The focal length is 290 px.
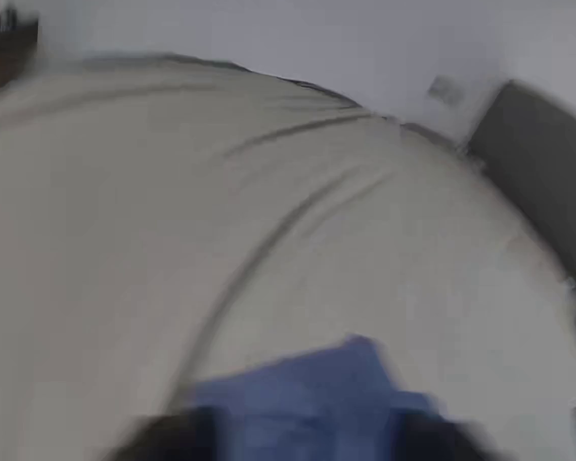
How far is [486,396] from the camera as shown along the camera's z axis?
24.8 cm

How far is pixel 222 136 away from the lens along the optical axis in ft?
1.810

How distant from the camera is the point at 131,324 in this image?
0.230m

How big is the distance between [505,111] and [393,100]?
0.549 metres

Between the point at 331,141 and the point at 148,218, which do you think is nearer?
the point at 148,218

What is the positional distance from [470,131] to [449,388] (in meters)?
1.457

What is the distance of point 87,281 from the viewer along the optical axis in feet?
0.814

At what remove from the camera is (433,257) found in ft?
1.437

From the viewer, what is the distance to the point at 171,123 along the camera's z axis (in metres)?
0.551

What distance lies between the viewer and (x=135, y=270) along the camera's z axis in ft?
0.897

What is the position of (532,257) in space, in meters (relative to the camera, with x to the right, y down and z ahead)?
(0.688, 0.041, 0.616)

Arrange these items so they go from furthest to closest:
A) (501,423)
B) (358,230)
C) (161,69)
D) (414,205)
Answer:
(161,69) → (414,205) → (358,230) → (501,423)

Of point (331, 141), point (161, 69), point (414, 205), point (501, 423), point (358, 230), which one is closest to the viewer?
point (501, 423)

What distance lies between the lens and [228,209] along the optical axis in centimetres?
38.5

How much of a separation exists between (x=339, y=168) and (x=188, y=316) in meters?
0.441

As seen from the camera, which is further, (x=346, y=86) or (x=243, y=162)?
(x=346, y=86)

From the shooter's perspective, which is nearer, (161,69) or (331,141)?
(331,141)

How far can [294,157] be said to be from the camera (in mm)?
563

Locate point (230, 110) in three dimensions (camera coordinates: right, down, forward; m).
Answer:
(-0.144, -0.306, 0.686)

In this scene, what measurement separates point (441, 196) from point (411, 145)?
37.2 cm

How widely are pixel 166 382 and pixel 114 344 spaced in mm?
60

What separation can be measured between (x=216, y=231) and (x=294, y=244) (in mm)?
99

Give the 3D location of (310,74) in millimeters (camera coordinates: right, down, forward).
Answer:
(87, -694, 1168)
